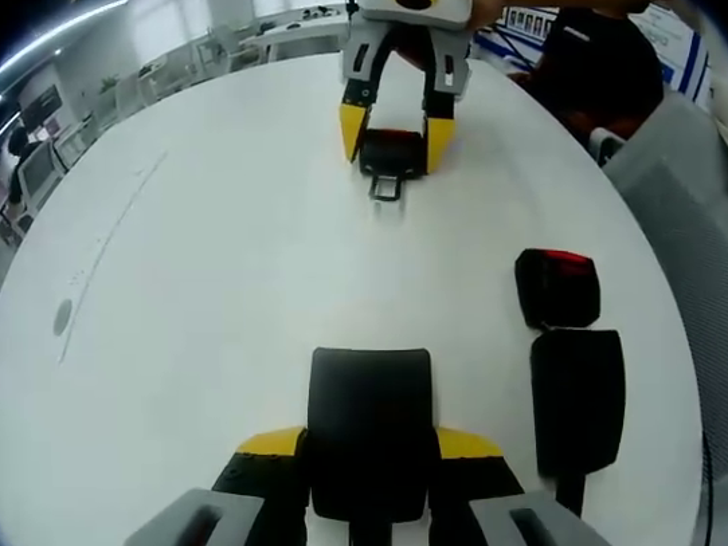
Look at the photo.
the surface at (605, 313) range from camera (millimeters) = 146
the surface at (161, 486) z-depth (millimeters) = 88
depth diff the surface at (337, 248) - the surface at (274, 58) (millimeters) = -1345
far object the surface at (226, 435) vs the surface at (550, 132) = surface at (550, 132)
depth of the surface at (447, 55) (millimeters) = 166
